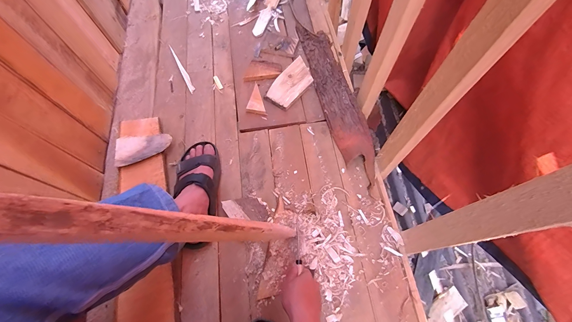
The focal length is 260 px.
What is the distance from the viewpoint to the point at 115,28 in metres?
0.836

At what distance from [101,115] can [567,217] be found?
920 mm

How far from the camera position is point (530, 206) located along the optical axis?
292 mm

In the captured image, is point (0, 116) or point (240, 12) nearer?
point (0, 116)

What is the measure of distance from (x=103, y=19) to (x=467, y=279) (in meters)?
1.636

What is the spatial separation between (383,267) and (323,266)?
0.135 m

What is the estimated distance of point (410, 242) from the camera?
576 millimetres

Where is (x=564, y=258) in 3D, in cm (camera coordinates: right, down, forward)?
(65.8, 22.9, 61.4)

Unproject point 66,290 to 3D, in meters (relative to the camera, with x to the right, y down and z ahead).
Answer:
(-0.254, 0.150, 0.302)

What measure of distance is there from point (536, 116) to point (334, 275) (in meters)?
0.548

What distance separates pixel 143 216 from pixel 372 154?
0.567 meters

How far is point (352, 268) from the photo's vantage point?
58.9 cm

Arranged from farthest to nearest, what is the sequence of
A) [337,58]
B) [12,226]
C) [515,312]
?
[515,312] > [337,58] > [12,226]

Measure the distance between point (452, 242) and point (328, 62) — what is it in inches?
22.70

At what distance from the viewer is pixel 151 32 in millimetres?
904

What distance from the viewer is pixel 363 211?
25.13 inches

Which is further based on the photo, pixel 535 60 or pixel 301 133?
pixel 301 133

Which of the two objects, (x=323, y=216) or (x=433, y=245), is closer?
(x=433, y=245)

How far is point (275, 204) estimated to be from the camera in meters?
0.652

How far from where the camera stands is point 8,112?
1.548 feet

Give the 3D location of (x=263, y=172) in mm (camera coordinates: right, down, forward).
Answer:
(-61, 30, 691)

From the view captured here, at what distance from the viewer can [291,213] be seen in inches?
25.28

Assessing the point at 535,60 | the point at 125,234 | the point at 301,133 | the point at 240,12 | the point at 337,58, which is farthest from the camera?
the point at 240,12
